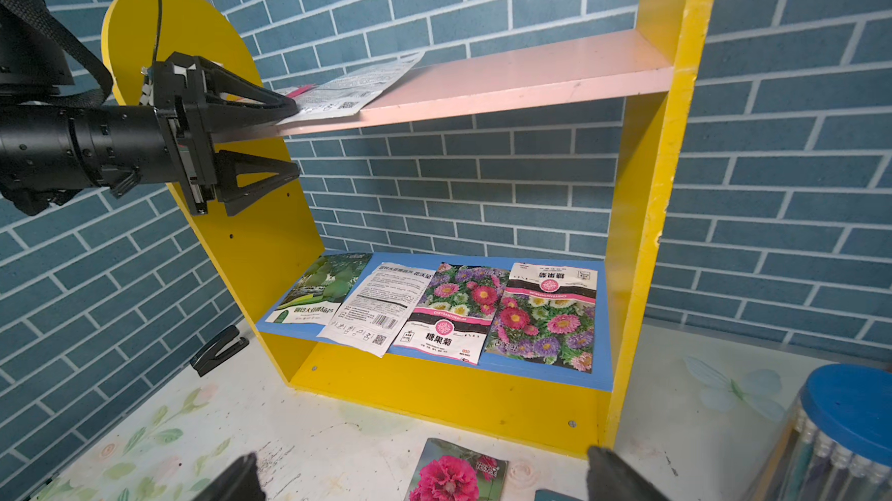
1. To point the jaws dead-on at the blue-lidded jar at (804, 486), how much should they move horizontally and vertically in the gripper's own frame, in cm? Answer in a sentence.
It's 28.8 centimeters right and 15.9 centimeters down.
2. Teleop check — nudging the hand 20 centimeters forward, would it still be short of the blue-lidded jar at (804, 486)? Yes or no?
No
